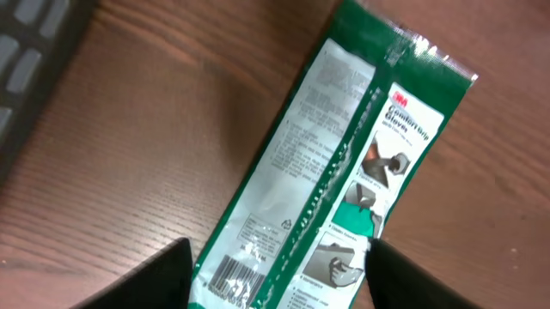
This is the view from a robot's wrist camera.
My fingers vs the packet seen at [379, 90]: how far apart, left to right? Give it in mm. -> 87mm to the right
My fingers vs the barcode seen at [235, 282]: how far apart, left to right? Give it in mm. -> 32mm to the left
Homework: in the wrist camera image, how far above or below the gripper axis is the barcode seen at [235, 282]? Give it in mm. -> 113mm down
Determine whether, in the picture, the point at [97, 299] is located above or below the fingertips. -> below
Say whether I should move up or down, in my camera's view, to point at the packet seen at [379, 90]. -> up
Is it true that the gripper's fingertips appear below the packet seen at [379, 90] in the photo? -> yes
